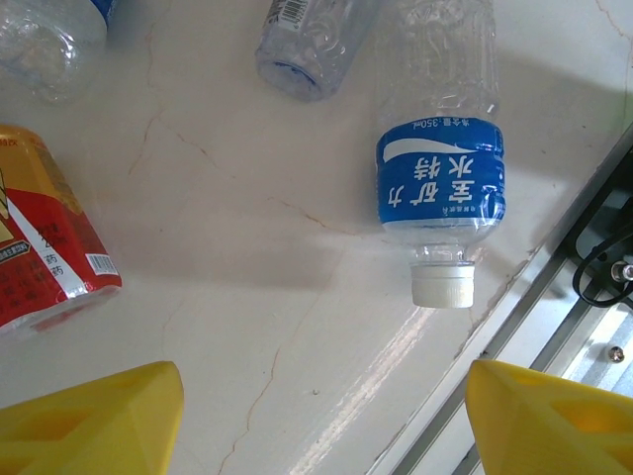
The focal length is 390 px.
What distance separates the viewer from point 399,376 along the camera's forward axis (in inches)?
8.96

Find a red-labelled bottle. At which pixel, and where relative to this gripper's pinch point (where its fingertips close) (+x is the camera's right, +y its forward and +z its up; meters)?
(40, 238), offset (-0.121, 0.072, 0.034)

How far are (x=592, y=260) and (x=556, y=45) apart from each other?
141 mm

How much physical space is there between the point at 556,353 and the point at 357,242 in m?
0.141

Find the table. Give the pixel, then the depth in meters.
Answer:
(248, 287), 0.224 meters

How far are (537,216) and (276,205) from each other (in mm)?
162

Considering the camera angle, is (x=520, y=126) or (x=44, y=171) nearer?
(x=44, y=171)

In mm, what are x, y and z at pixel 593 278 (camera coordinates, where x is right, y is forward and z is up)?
(172, 239, -26)

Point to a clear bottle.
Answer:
(308, 45)

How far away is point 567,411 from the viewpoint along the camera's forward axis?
7.0 centimetres

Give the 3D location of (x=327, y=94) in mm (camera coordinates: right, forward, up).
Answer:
(6, 224, 82)

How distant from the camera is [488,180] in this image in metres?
0.175

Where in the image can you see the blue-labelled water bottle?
[440,189]

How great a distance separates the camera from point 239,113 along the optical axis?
0.755 ft

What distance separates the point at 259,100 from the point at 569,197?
202 mm

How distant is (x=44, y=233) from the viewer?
168mm

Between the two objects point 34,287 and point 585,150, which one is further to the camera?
point 585,150

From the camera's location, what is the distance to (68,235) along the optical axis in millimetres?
176

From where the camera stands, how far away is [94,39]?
0.211 m

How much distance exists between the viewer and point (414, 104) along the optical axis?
0.187 metres

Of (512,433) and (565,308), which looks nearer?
(512,433)
